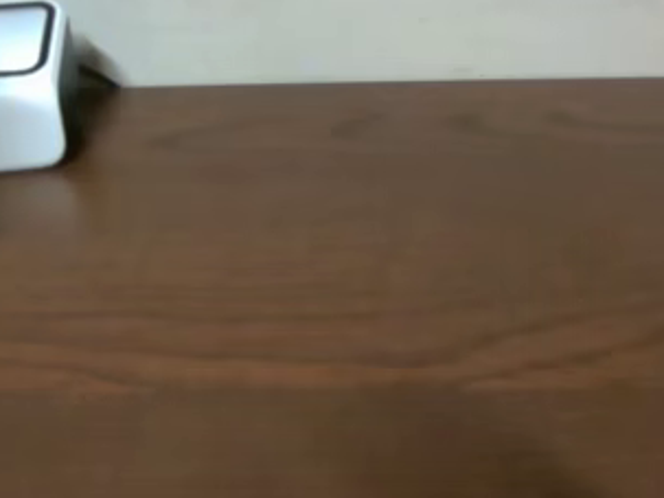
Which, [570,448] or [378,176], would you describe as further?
[378,176]

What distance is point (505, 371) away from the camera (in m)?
0.329

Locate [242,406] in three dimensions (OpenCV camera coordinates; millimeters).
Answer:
(-39, 68, 315)

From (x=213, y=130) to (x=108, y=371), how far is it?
0.250m

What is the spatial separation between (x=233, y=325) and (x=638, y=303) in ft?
0.672

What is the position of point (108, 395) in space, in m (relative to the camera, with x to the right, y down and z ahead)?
(-0.100, 0.065, 0.321)

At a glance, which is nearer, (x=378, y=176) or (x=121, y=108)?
(x=378, y=176)

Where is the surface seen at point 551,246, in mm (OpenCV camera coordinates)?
(125, -2, 406)

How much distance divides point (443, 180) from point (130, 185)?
208 mm

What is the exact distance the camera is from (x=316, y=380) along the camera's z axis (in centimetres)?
32.6

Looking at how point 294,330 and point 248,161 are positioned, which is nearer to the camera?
point 294,330

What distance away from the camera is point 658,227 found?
1.373 ft

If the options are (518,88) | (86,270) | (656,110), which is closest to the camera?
(86,270)

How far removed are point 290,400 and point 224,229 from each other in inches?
5.65

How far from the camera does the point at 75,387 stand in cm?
32.5

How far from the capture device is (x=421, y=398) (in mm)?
316

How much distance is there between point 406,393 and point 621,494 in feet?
0.304

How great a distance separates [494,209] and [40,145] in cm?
30.6

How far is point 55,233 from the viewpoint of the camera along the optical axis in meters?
0.427

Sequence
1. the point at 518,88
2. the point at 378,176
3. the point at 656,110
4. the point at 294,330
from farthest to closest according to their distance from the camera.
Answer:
the point at 518,88 > the point at 656,110 > the point at 378,176 > the point at 294,330

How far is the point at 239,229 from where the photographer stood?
42.7 cm

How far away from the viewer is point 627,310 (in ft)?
1.184

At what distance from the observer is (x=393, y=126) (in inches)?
21.07
